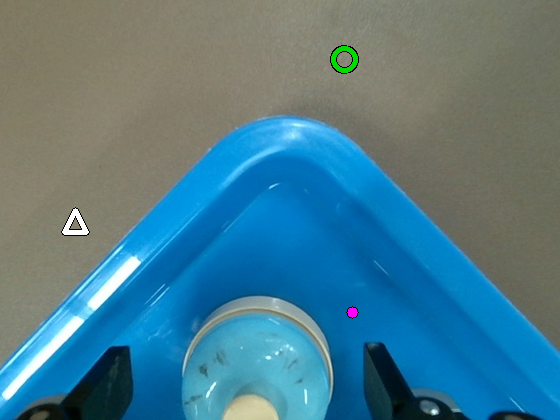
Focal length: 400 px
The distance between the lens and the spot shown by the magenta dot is 17.6 cm.
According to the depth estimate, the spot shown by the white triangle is 17.8 cm from the camera.
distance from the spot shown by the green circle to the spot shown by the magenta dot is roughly 11.1 cm
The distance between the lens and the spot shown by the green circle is 17.0 cm.
